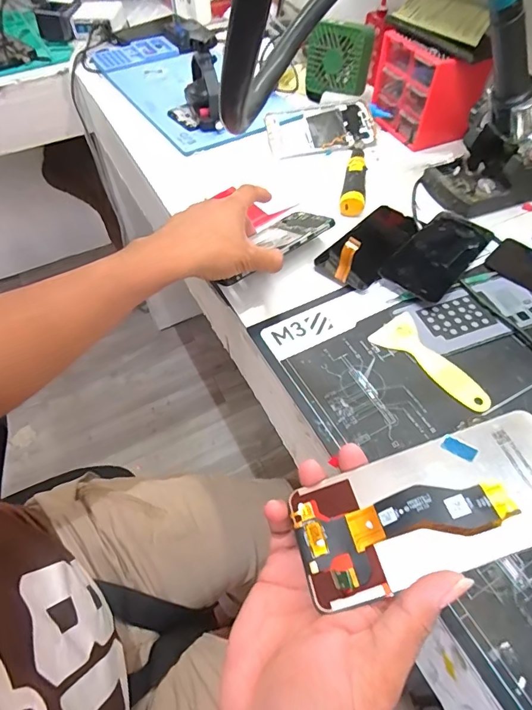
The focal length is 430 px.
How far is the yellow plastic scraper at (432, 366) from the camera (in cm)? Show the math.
Opposite edges: (378, 330), (491, 407)
Actual size across the view ≈ 13.5 cm
Size in pixels = √((491 − 378)² + (407 − 330)²) = 137 px
Distance = focal length × actual size ÷ size in pixels = 430 × 13.5 ÷ 137 = 42.4 cm
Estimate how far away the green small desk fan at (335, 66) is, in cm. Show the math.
Opposite edges: (318, 23), (318, 101)
Actual size across the view ≈ 12.6 cm
Size in pixels = 101 − 23 = 78 px
Distance = focal length × actual size ÷ size in pixels = 430 × 12.6 ÷ 78 = 69.5 cm
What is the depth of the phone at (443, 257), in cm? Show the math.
Opposite edges: (465, 219), (406, 290)
Actual size across the view ≈ 10.8 cm
Size in pixels = √((465 − 406)² + (290 − 219)²) = 92 px
Distance = focal length × actual size ÷ size in pixels = 430 × 10.8 ÷ 92 = 50.5 cm
